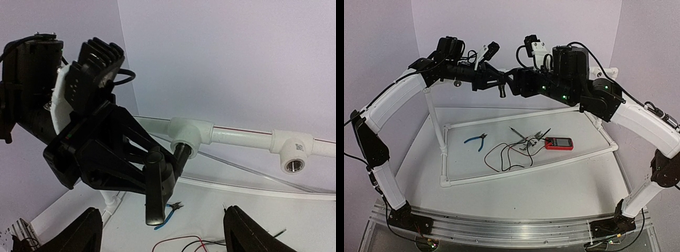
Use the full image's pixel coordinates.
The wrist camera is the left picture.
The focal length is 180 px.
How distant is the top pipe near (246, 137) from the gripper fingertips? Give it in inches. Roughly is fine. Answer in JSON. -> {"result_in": 7}
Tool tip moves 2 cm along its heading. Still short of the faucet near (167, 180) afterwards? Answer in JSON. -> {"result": true}
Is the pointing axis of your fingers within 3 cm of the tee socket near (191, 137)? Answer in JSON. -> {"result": false}
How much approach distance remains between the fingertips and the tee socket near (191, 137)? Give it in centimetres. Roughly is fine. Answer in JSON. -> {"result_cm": 14}
